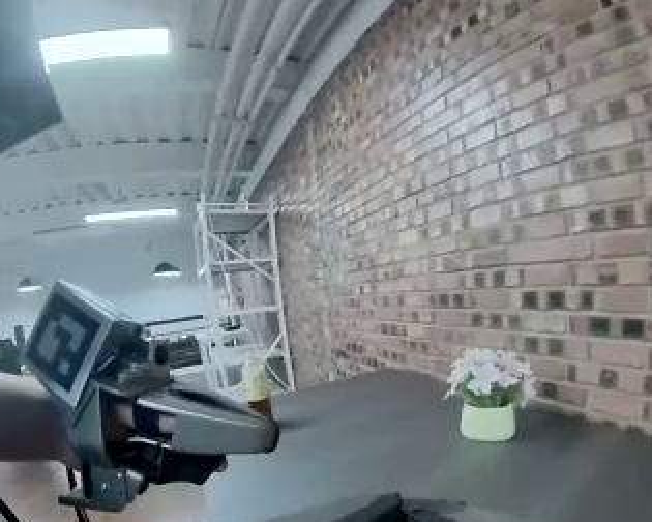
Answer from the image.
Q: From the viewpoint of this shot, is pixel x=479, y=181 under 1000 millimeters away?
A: yes
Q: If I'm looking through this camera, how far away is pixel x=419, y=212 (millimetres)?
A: Relative to the camera, pixel x=419, y=212 sits at a depth of 1096 millimeters.
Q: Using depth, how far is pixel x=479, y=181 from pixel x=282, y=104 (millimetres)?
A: distance from pixel x=479, y=181 to pixel x=282, y=104 is roughly 2209 millimeters
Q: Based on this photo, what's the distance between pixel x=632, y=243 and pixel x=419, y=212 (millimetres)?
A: The straight-line distance between pixel x=632, y=243 and pixel x=419, y=212 is 709 millimeters.
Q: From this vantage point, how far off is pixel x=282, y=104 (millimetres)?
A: From where the picture was taken, pixel x=282, y=104 is about 2615 millimeters away.
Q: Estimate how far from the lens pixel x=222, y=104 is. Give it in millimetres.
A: The depth of pixel x=222, y=104 is 2305 millimeters.
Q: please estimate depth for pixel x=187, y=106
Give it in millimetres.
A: The range from the camera to pixel x=187, y=106 is 2896 millimeters.
